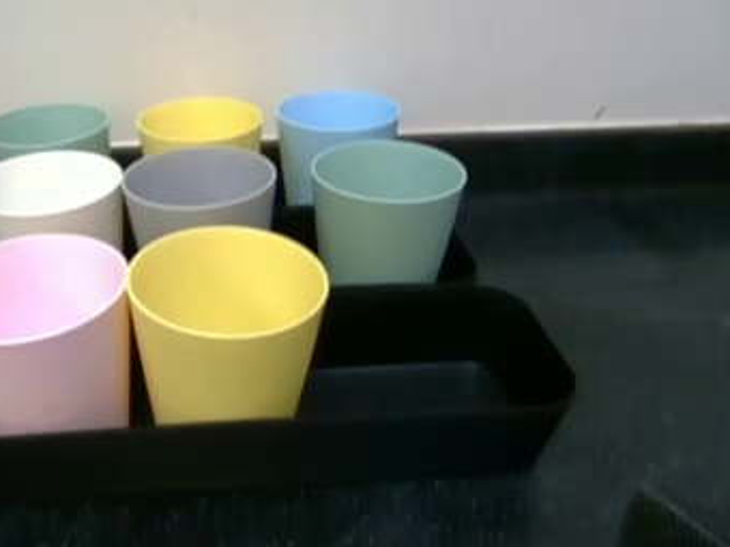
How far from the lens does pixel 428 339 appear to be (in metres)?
0.366

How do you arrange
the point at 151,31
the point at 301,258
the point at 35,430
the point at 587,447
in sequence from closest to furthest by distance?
the point at 35,430 → the point at 301,258 → the point at 587,447 → the point at 151,31

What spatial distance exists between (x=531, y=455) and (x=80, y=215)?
23.4 centimetres

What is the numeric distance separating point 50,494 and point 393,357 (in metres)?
0.182

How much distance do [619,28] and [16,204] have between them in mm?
420

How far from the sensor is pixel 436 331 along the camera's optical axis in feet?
1.197

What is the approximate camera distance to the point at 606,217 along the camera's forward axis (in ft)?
1.834

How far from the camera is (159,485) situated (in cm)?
27.7

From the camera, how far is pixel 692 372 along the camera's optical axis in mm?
395

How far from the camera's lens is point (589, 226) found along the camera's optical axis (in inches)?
21.49

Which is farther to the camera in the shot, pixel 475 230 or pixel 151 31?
pixel 475 230

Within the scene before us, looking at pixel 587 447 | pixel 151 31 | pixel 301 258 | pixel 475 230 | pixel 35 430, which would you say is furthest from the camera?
pixel 475 230

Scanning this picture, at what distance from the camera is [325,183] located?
39.9 centimetres

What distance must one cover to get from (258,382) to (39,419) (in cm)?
8.6

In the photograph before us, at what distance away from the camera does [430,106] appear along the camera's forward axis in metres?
0.521

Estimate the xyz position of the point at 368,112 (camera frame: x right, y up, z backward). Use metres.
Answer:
(0.000, 0.110, -0.489)

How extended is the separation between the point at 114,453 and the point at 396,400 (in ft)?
0.474

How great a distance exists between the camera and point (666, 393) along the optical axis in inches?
14.83

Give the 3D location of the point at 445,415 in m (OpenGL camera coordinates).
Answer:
(0.031, -0.056, -0.283)

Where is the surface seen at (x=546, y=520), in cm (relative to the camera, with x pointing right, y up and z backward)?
(7.3, -10.2, -29.7)

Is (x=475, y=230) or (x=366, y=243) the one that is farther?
(x=475, y=230)

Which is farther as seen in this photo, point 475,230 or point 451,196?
point 475,230

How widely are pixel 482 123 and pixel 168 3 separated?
0.239 meters
